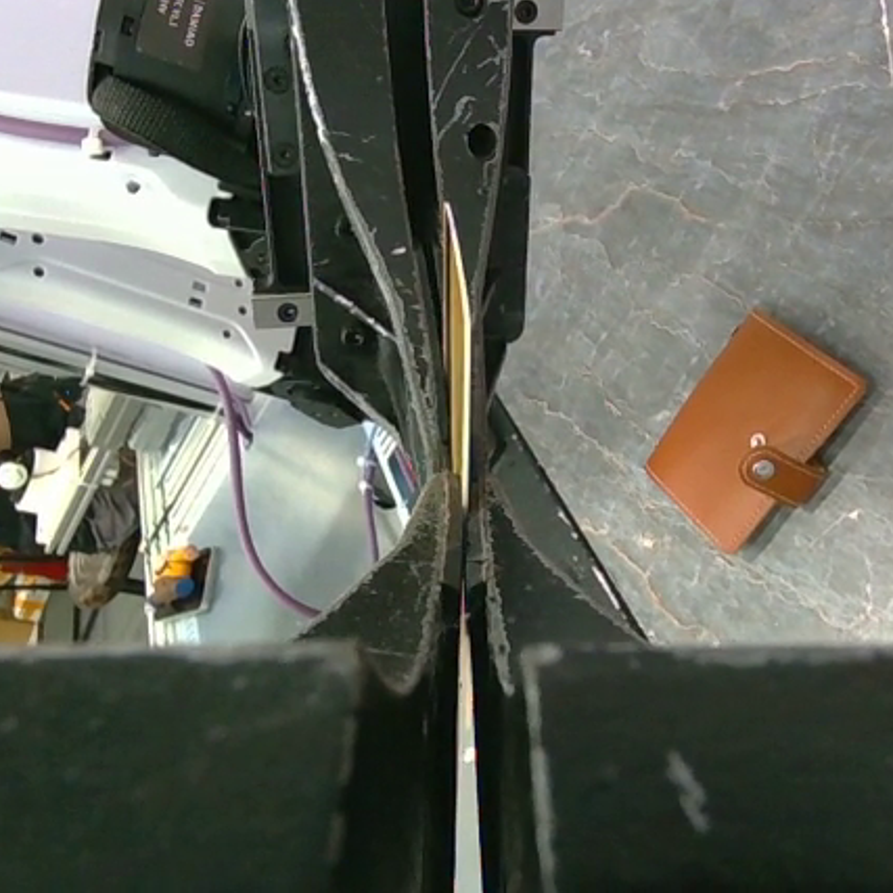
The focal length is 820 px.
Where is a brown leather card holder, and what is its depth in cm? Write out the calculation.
Pixel: (733, 459)
Edges: (698, 526), (817, 348)
Size in pixels = √((817 − 698)² + (526 − 348)²) = 214 px
True size ≈ 10.3 cm
Distance from the camera = focal length × true size / size in pixels = 820 × 10.3 / 214 = 39.5 cm
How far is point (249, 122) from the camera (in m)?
0.280
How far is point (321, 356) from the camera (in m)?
0.218
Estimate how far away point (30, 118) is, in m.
0.345
